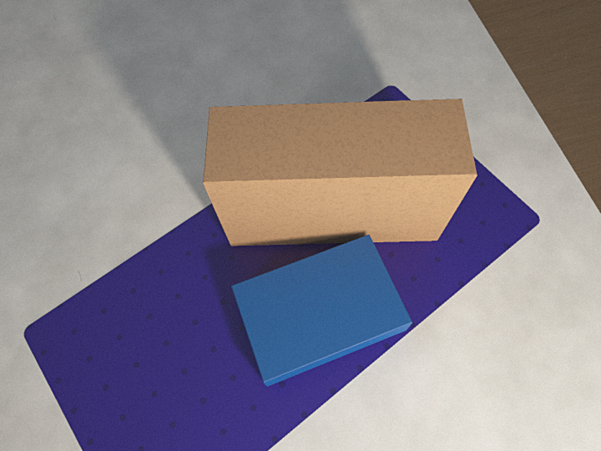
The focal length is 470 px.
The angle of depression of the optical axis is 66°.
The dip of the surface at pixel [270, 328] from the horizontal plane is 0°.
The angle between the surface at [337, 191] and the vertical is 0°.
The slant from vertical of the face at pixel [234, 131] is 90°.
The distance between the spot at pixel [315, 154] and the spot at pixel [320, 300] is 14cm.
